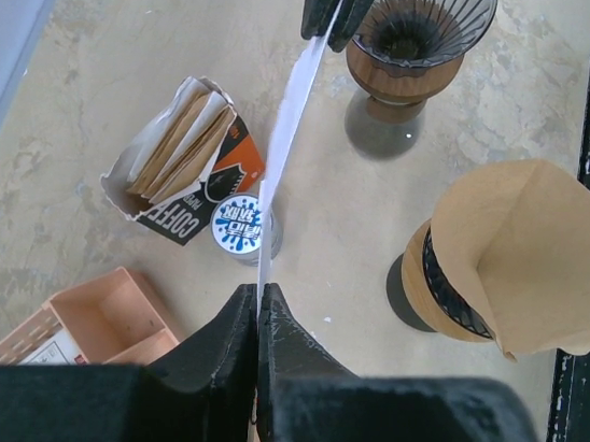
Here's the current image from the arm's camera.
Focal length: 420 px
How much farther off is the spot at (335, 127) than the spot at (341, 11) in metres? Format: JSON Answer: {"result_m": 0.401}
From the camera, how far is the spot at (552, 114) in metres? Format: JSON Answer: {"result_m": 0.487}
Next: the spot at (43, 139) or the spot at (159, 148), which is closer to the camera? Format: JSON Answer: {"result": "spot at (159, 148)"}
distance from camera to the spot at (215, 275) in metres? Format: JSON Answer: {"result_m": 0.468}
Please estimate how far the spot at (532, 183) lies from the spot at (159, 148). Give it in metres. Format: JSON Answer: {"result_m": 0.292}
